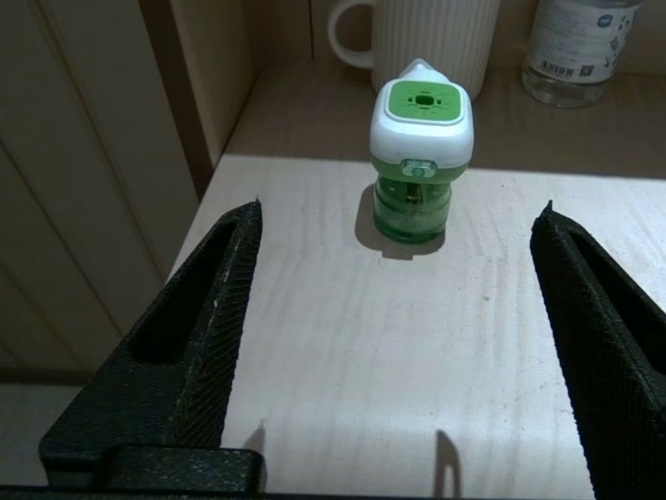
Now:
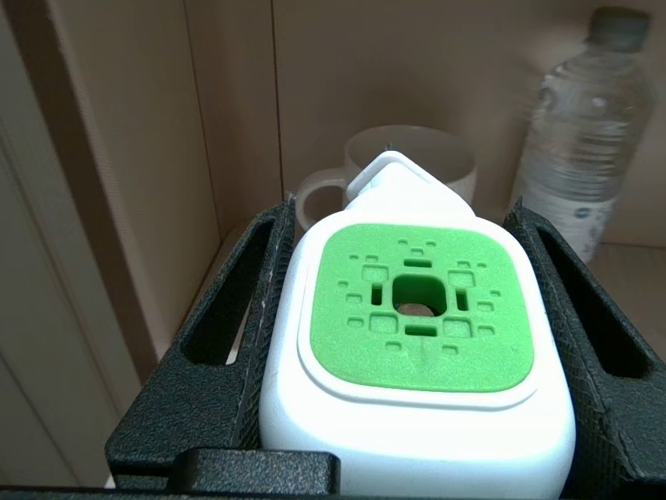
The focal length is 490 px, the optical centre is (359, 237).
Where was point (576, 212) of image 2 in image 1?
[599, 21]
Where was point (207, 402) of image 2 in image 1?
on the gripper
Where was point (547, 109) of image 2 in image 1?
out of view
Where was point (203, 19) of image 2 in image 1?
out of view
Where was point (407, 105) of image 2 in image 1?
out of view
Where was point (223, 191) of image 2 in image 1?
[258, 26]
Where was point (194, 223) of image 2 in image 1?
[235, 48]
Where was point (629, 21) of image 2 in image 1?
out of view
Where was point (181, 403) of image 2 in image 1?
on the gripper
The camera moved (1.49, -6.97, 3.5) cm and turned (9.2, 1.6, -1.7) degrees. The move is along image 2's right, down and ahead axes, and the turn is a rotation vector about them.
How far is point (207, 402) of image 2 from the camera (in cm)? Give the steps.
Same point in image 1: it moves with the camera, so can't triangulate
Depth ~ 7.0 cm
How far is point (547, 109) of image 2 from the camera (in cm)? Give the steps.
Same point in image 1: out of view, so can't triangulate
Depth ~ 29.8 cm
